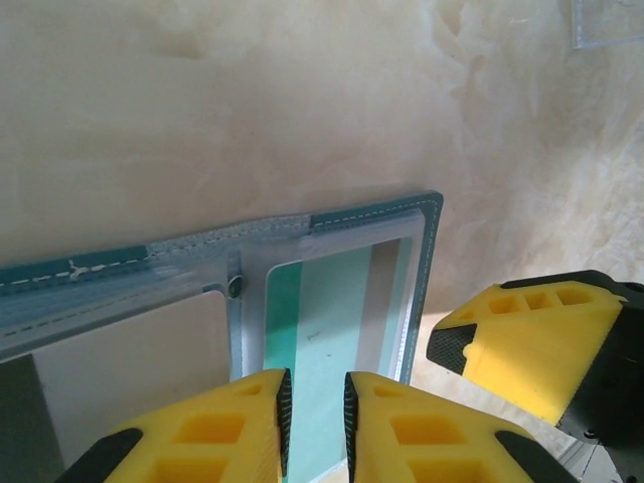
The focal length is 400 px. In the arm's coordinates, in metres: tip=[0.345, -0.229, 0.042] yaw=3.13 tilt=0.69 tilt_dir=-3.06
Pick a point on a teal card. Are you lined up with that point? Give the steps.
Teal card: at (332, 312)
Going straight down, the gripper lands at: (281, 356)
Offset right in the picture ≈ 0.018 m
Offset up in the picture ≈ 0.006 m
Picture right, in the arm's axes = (cos(yaw), sin(yaw)) = (cos(3.13), sin(3.13)) = (-1.000, 0.012)
Picture up, in the arm's axes = (-sin(yaw), cos(yaw)) = (-0.012, -1.000)
Move = offset right × picture right + offset up × picture up = 0.018 × (-1.000, 0.012) + 0.006 × (-0.012, -1.000) = (-0.018, -0.006) m
Target = tip + move = (0.345, -0.229) + (-0.018, -0.006) = (0.327, -0.235) m
Distance to move = √((-0.018)² + (-0.006)²) = 0.019 m
Lined up (within 0.02 m)? 0.019 < 0.02, so yes
